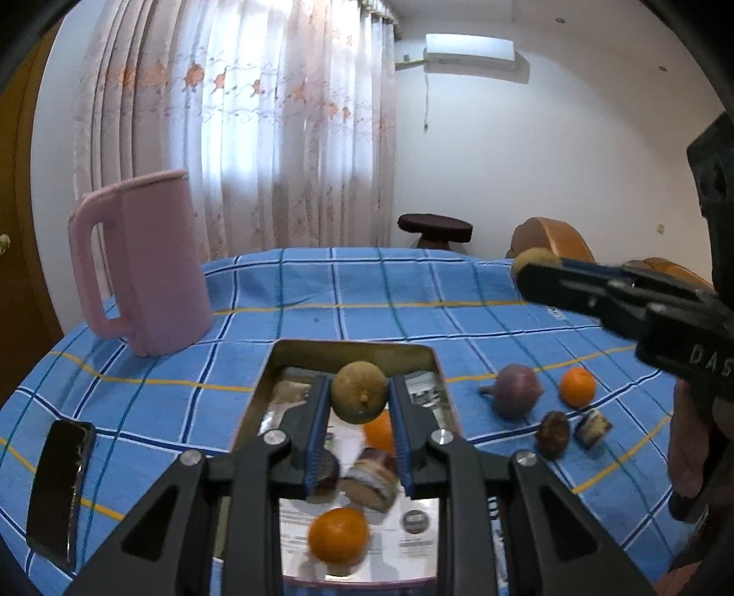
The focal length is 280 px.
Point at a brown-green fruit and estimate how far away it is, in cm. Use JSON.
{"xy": [359, 390], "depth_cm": 11.0}
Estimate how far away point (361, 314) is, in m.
0.385
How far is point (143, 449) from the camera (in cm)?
16.6
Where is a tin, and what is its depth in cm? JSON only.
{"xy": [256, 403], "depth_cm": 19.9}
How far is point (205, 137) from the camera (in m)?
0.775
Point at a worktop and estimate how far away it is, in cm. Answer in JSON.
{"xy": [367, 293], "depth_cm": 41.4}
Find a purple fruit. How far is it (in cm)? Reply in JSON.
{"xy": [515, 396], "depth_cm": 21.0}
